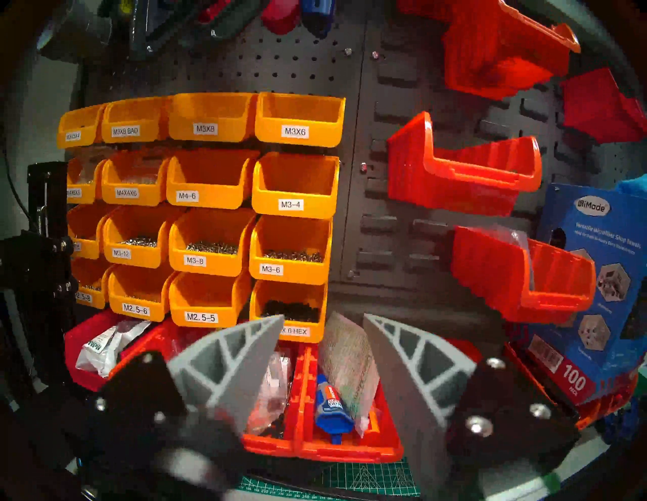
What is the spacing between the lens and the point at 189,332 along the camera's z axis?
342mm

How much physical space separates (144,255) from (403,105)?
0.384 m

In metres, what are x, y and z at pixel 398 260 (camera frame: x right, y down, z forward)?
(0.110, 0.014, 0.353)

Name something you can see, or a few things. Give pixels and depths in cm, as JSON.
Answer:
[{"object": "yellow screw bins", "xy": [210, 214], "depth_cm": 30.7}]

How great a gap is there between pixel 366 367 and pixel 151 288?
30.3cm

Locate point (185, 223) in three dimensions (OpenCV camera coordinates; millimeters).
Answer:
(-171, -35, 293)

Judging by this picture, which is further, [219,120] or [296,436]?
[219,120]

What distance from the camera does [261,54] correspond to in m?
0.297

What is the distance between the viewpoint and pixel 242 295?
305mm

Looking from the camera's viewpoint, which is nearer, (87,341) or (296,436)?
(296,436)

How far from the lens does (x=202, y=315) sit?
290mm

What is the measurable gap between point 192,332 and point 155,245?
5.50 inches

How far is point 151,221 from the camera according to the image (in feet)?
1.045

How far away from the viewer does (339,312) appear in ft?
1.223

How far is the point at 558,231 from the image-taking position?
28.0 cm

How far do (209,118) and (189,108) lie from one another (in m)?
0.037

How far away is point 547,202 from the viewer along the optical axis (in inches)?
11.90

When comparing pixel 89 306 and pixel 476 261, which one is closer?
pixel 476 261
